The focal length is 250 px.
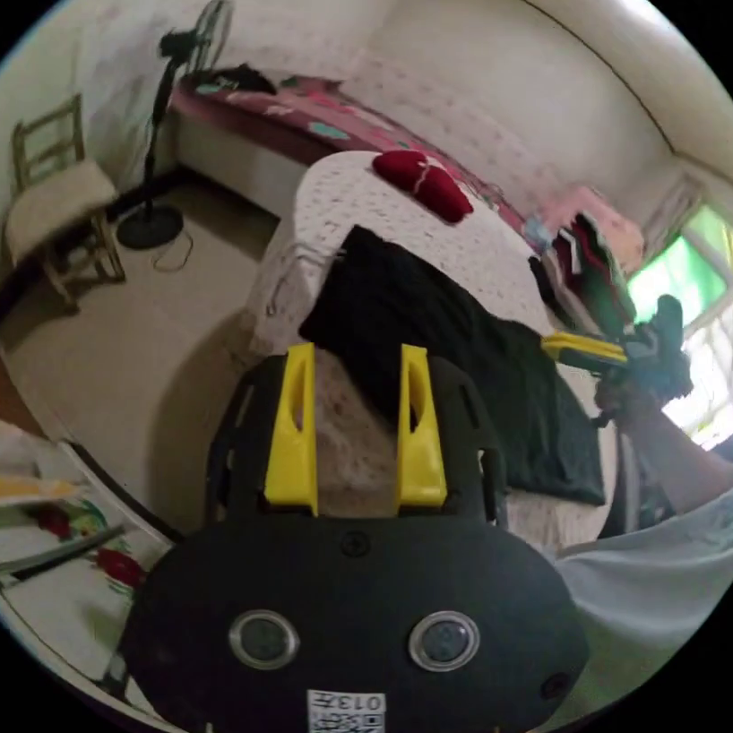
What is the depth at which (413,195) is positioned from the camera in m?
0.57

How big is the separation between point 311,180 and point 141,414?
3.116 feet

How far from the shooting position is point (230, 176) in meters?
1.00

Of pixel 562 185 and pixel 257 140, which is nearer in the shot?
pixel 257 140

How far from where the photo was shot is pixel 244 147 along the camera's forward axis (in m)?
0.85

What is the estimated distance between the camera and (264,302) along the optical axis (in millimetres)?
445

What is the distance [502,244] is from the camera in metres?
0.81

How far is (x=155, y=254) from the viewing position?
93.3cm

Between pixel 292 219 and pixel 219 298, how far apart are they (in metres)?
0.91

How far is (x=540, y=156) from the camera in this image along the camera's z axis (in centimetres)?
161.3

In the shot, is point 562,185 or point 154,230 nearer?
point 154,230

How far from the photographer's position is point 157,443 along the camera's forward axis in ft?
2.28

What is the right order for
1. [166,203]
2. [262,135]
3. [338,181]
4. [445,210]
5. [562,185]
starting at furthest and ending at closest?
1. [562,185]
2. [166,203]
3. [262,135]
4. [445,210]
5. [338,181]

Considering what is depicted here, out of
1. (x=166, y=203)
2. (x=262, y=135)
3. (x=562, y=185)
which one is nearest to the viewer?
(x=262, y=135)

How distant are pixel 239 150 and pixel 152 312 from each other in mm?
891

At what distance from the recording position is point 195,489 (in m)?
0.70

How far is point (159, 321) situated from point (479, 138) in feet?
10.02

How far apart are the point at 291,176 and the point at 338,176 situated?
2.411 ft

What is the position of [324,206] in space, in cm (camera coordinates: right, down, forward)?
(-7.0, -27.0, 37.3)

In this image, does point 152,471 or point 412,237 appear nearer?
point 412,237

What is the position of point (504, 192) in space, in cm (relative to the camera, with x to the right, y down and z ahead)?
(147.4, -179.5, 203.2)

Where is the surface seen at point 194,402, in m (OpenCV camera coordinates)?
(-0.645, 0.145, 0.821)

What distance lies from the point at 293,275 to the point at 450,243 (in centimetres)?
41.9
